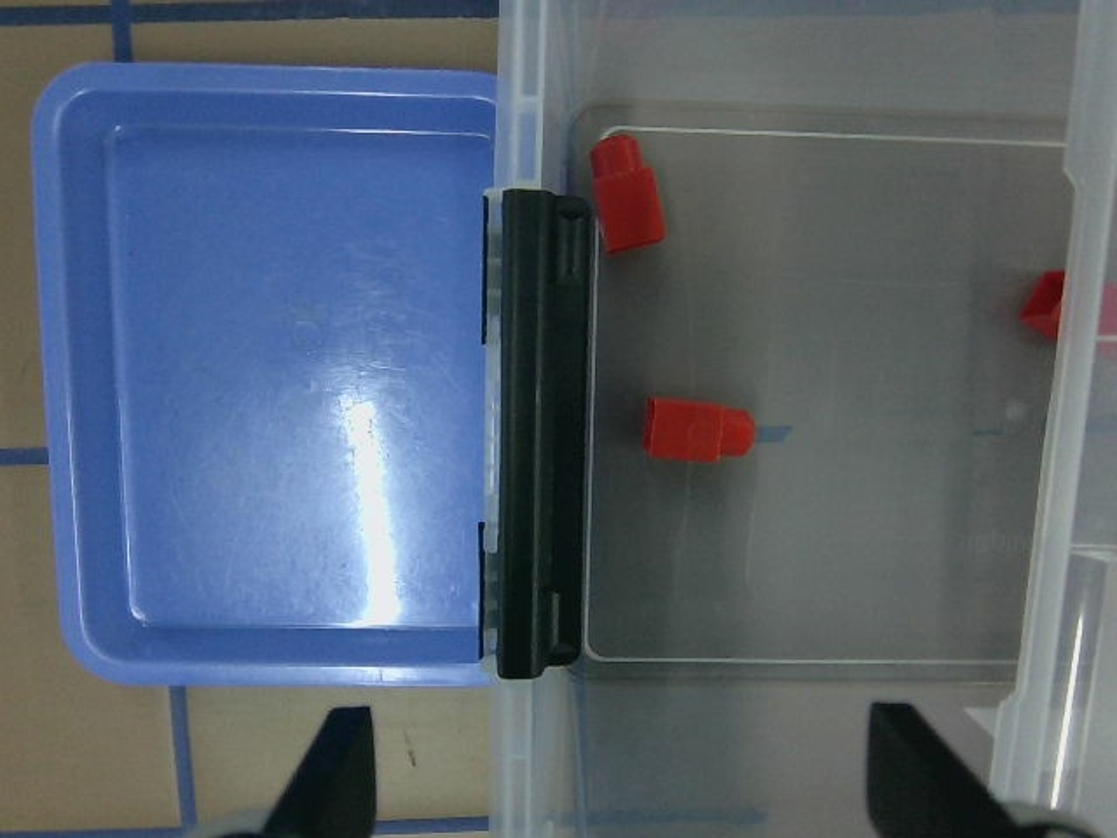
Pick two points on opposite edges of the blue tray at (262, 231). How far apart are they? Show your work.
Real size ≈ 33.3 cm
Edge pixels: (250, 683), (265, 69)
Apparent size = sqrt((265 - 250)^2 + (683 - 69)^2) = 614 px
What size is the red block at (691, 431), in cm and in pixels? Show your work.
Real size ≈ 6.1 cm
Edge pixels: (644, 426), (754, 438)
Apparent size = sqrt((754 - 644)^2 + (438 - 426)^2) = 111 px
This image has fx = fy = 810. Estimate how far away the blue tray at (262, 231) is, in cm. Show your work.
Distance from the camera = focal length * real size / apparent size = 810 * 33.3 / 614 = 43.9 cm
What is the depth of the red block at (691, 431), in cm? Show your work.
Distance from the camera = focal length * real size / apparent size = 810 * 6.1 / 111 = 44.5 cm
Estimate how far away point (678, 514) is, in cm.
47.5
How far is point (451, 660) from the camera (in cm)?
46.3
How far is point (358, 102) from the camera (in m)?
0.42
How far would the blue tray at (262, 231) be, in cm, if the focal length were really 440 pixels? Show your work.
Distance from the camera = focal length * real size / apparent size = 440 * 33.3 / 614 = 23.9 cm
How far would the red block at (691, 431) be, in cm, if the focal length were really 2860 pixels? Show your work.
Distance from the camera = focal length * real size / apparent size = 2860 * 6.1 / 111 = 157.2 cm
